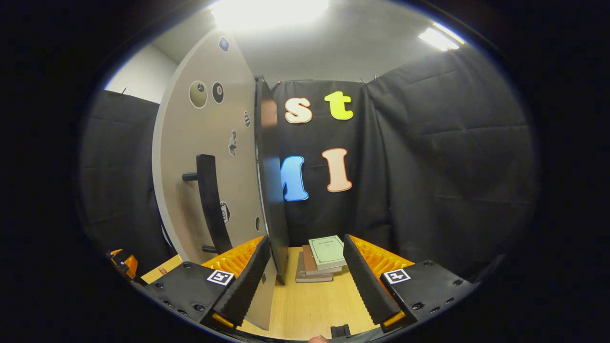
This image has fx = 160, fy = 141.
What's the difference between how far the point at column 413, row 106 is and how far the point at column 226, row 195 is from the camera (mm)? 332
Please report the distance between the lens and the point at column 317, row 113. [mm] 903
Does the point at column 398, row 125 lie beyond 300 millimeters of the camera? Yes.
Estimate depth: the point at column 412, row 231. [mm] 607
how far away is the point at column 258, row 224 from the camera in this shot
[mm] 368
